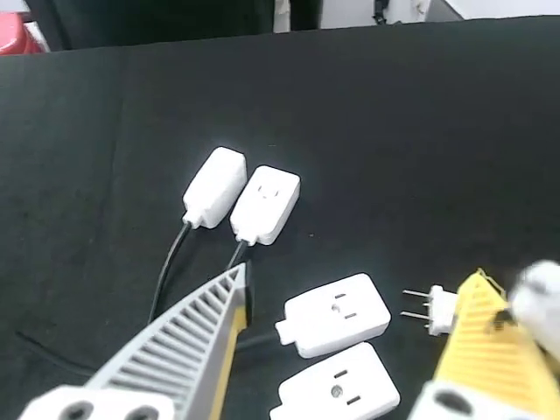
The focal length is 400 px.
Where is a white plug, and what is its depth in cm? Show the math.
Position in the image: (341, 314)
Edge pixels: (280, 336), (381, 299)
Size in the image = √((381 − 280)² + (336 − 299)²) = 108 px
True size ≈ 6.1 cm
Distance = focal length × true size ÷ size in the image = 400 × 6.1 ÷ 108 = 22.6 cm
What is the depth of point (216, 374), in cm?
9.3
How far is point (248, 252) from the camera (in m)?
0.268
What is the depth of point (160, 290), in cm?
24.6
